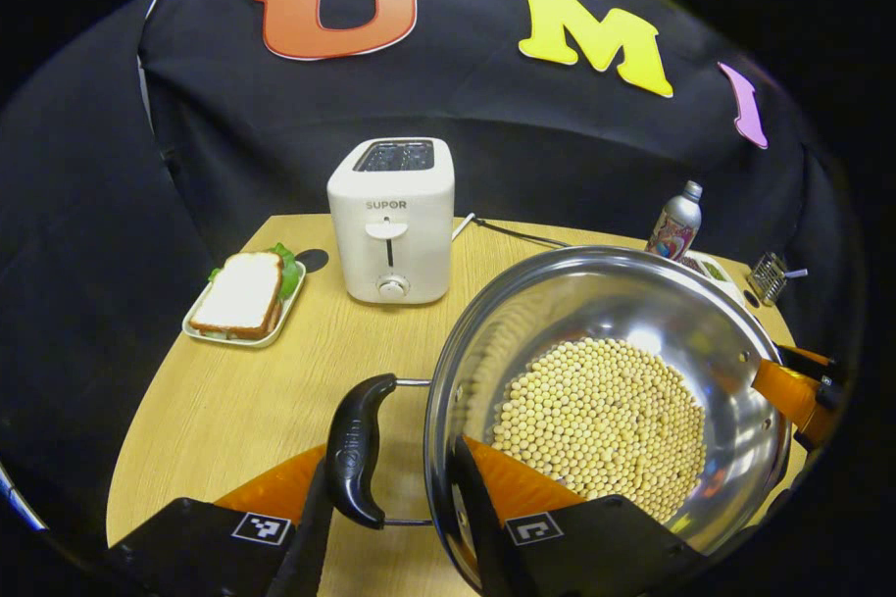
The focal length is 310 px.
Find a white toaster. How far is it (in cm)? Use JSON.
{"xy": [390, 185], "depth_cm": 25.3}
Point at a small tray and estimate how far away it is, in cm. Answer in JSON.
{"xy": [264, 342], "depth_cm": 30.1}
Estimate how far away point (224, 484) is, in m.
0.202
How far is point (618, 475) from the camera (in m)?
0.139
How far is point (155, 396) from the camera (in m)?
0.255
